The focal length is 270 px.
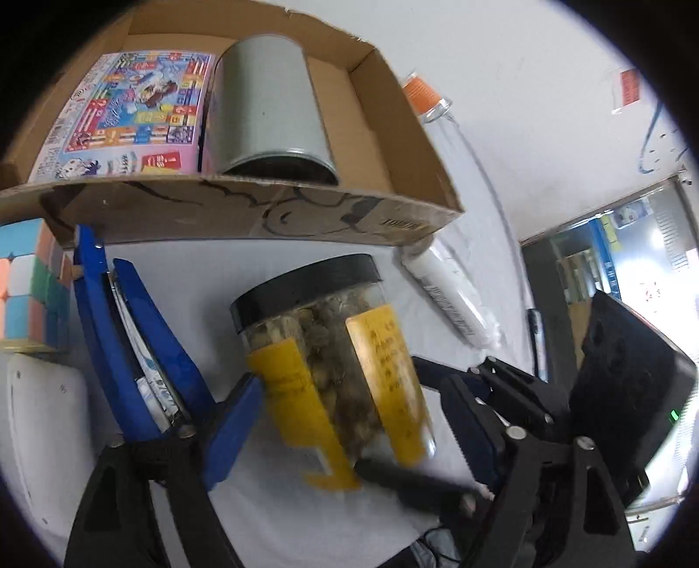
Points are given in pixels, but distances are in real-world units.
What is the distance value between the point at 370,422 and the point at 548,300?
2.542 metres

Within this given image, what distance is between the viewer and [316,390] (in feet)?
0.329

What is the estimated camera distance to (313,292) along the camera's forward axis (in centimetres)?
10.2

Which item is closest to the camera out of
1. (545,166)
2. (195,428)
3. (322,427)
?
(195,428)

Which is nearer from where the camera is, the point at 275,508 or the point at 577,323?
the point at 275,508

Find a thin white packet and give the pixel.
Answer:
(149, 372)

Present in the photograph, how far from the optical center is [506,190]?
1.105 meters

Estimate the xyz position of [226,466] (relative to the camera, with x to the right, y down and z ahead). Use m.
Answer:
(-0.039, 0.051, 0.066)

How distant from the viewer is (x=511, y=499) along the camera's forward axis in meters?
0.040

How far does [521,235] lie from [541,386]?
2269 millimetres

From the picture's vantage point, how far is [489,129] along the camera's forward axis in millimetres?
674

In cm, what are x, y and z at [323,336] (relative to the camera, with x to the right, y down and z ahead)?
(-1.0, 1.3, 10.1)

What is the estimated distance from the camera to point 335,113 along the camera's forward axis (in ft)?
0.873

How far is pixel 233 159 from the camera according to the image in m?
0.103

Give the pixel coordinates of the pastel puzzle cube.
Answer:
[31,297]

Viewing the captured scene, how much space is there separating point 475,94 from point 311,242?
728mm

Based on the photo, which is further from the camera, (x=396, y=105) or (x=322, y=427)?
(x=396, y=105)

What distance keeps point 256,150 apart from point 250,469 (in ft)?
0.559

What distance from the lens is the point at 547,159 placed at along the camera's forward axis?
2.735ft
